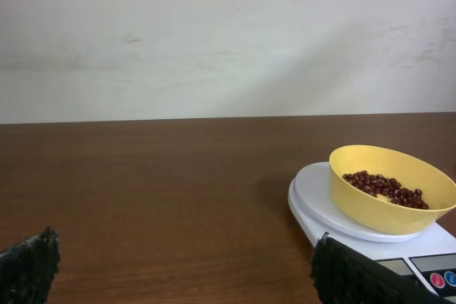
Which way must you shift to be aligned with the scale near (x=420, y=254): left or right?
Right.

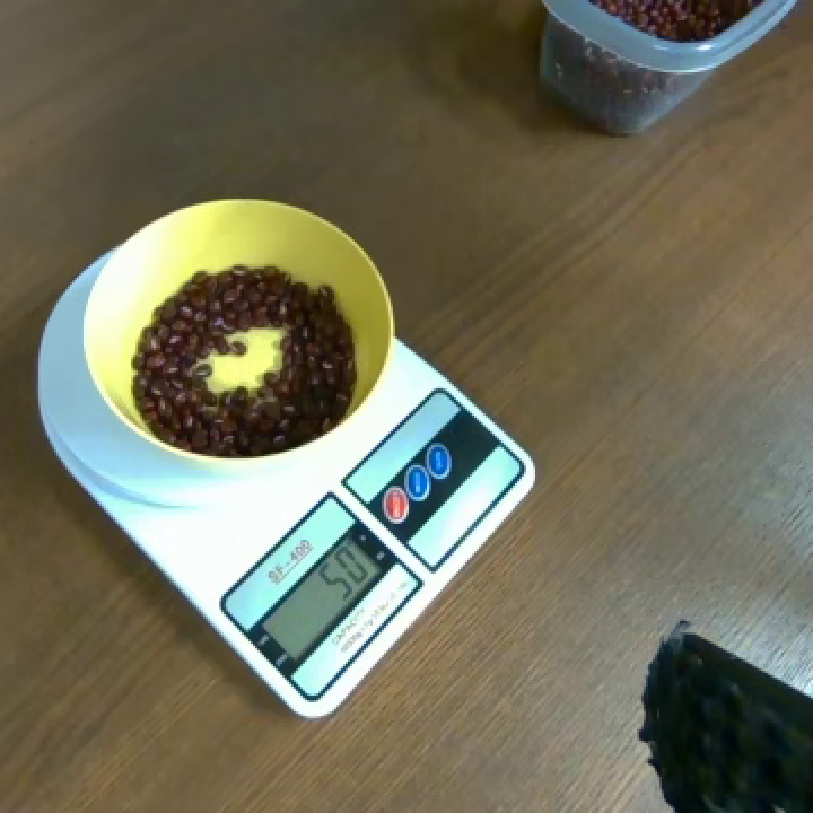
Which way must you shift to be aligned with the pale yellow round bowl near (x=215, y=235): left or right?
Left.

